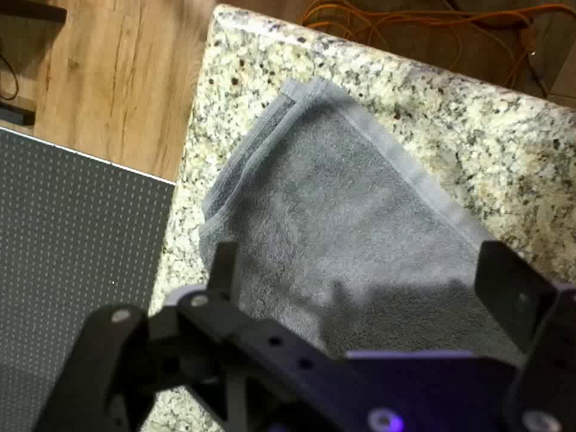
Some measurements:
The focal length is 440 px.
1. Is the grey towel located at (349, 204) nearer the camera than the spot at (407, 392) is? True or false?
false
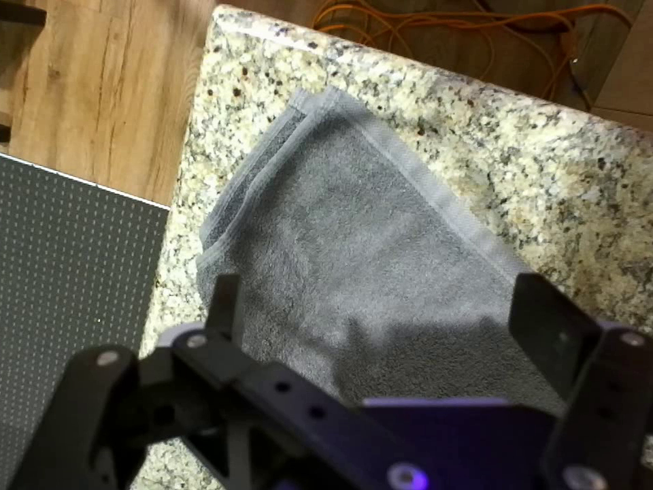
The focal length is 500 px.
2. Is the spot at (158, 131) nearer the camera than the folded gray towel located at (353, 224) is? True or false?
false
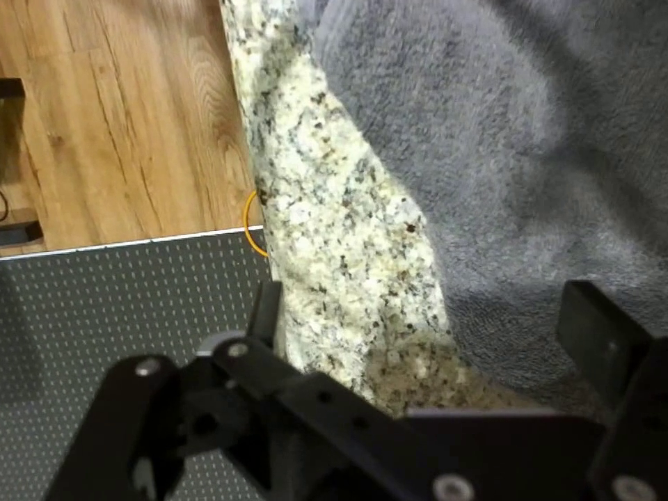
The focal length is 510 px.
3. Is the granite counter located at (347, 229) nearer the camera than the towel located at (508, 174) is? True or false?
false
